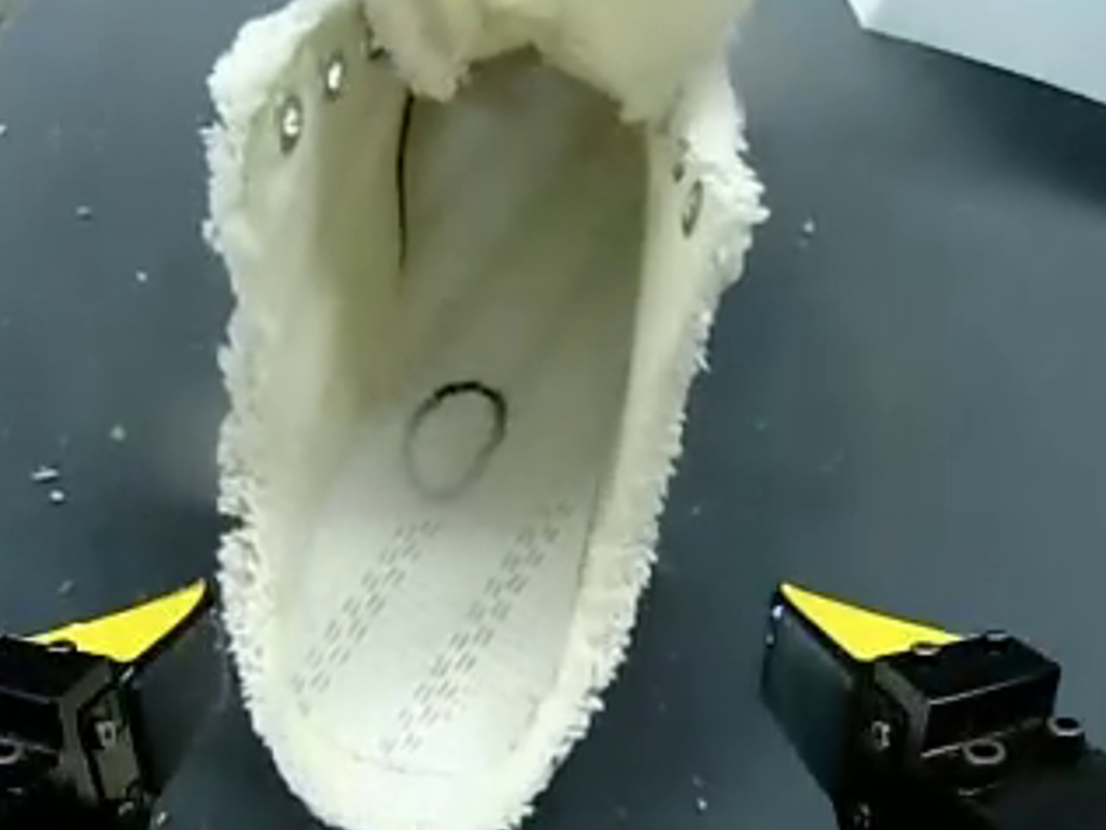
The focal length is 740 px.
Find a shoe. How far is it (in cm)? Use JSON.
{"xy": [484, 194], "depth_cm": 21.0}
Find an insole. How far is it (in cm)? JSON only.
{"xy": [432, 607], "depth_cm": 16.0}
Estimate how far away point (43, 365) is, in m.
0.186
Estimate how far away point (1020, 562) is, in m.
0.187
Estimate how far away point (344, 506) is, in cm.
16.9
